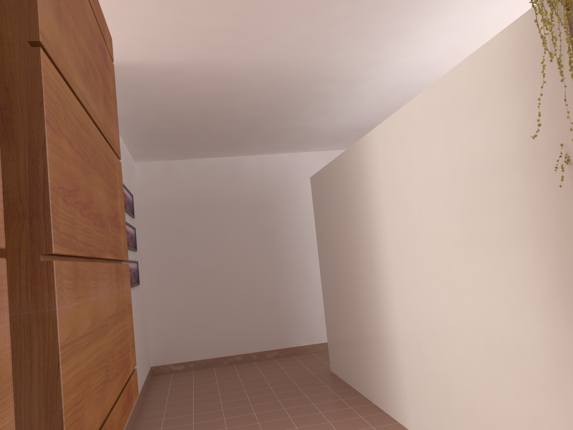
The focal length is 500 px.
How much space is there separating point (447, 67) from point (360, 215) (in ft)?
4.29

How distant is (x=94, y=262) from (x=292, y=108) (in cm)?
353

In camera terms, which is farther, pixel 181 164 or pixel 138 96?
pixel 181 164

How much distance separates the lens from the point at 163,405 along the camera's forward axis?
440 cm

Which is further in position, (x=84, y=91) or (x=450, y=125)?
(x=450, y=125)

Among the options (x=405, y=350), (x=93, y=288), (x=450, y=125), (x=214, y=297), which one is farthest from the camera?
(x=214, y=297)

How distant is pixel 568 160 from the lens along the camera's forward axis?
1.68 m

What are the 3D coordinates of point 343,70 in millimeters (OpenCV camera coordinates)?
(418, -1051, 3620)

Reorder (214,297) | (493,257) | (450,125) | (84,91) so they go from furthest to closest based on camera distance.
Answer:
(214,297)
(450,125)
(493,257)
(84,91)

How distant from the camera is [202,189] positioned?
238 inches

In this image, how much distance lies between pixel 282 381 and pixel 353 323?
1.14 meters

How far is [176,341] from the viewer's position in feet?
19.1

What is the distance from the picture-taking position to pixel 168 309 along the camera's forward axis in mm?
5830

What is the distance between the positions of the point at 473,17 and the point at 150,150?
362cm

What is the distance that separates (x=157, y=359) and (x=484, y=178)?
4663mm

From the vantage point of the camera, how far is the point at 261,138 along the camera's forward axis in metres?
5.37

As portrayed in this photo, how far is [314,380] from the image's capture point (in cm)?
474

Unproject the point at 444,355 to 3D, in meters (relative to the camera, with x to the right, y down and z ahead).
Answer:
(0.85, 0.75, 2.66)

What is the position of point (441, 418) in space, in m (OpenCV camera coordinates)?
(0.86, 1.13, 2.76)

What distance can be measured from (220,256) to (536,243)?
177 inches

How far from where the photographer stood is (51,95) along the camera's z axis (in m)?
0.83

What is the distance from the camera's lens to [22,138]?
0.77m

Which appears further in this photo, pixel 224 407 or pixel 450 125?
pixel 224 407
